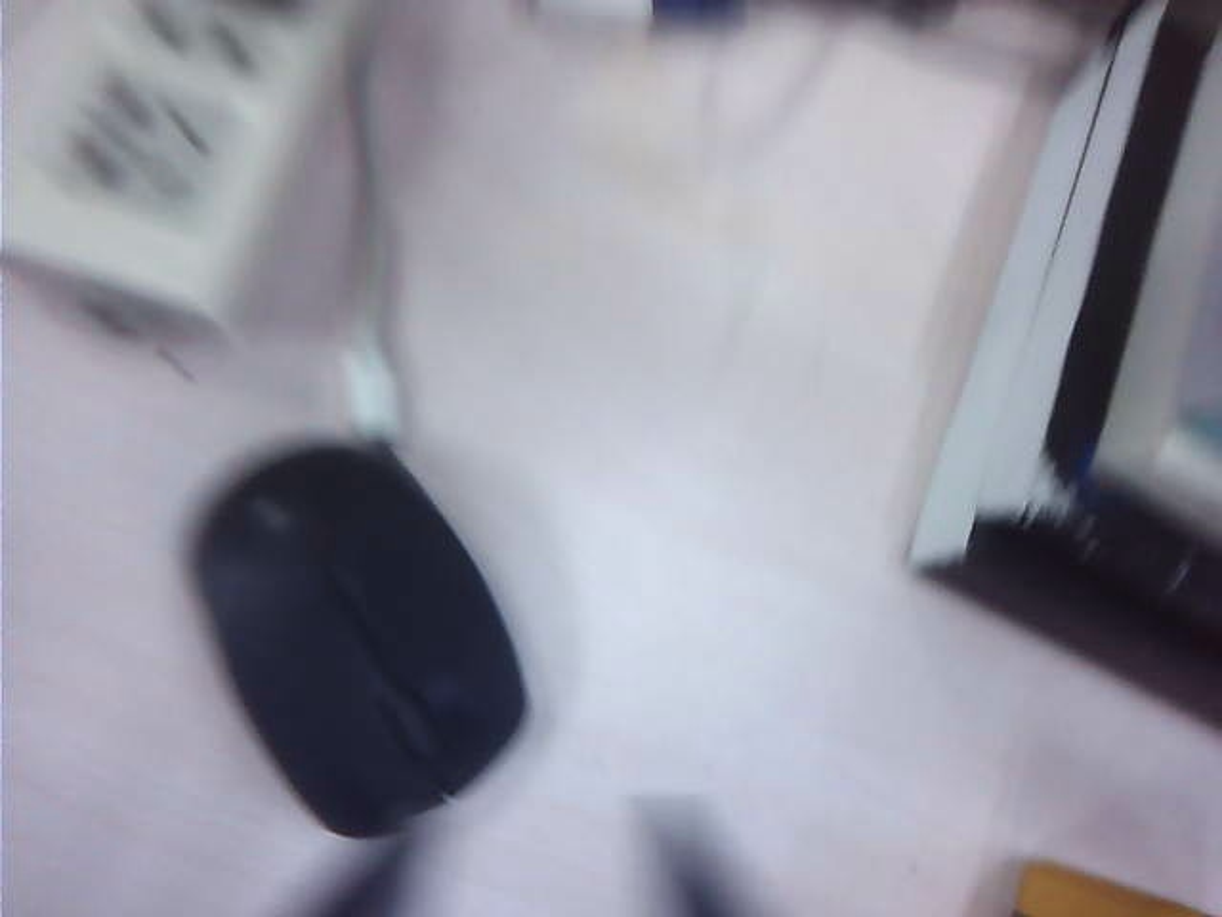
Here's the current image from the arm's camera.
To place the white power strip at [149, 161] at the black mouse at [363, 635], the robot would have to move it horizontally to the right in the image.
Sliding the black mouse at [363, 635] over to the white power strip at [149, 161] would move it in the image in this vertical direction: up.
